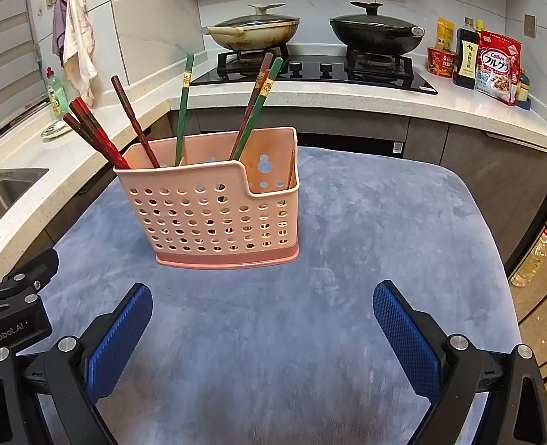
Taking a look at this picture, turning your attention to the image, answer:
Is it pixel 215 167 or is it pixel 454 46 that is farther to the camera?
pixel 454 46

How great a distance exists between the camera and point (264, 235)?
30.2 cm

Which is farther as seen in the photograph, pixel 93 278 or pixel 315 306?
pixel 93 278

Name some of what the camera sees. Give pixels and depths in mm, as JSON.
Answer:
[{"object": "blue-grey plush mat", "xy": [350, 266], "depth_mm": 320}, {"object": "pink perforated utensil holder", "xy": [213, 213], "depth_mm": 271}]

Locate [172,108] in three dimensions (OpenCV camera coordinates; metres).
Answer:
(-0.295, -0.332, 0.716)

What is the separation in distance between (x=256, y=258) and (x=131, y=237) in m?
0.199

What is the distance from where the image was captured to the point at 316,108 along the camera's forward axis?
2.143 feet

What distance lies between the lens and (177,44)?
883 mm

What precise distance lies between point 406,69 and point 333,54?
1.323ft

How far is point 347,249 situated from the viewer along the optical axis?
0.339m

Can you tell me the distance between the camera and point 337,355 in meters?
0.243

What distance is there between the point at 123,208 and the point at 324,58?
3.054 feet

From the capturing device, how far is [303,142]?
2.409 feet

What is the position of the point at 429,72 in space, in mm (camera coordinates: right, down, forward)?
(629, -585, 837)

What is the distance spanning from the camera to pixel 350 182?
0.437m

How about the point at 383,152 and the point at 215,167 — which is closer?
the point at 215,167

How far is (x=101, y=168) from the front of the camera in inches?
20.03

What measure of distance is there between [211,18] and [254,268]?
4.004ft
